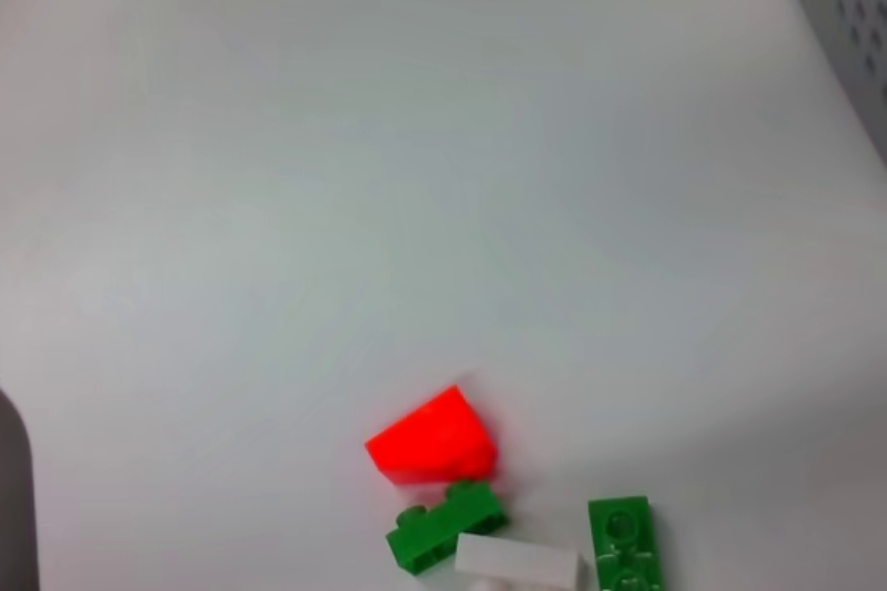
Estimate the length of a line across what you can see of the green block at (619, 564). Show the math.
Physical size: about 1.5 cm
Edge pixels: (596, 568), (659, 559)
Size in the image = sqrt((659 - 596)^2 + (568 - 559)^2) = 64 px
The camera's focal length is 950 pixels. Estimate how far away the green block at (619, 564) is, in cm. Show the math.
Depth = focal length * physical size / size in the image = 950 * 1.5 / 64 = 22.3 cm
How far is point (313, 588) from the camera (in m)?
0.271
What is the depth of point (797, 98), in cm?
29.2
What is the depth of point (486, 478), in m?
0.270
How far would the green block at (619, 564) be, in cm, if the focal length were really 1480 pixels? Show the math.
Depth = focal length * physical size / size in the image = 1480 * 1.5 / 64 = 34.7 cm
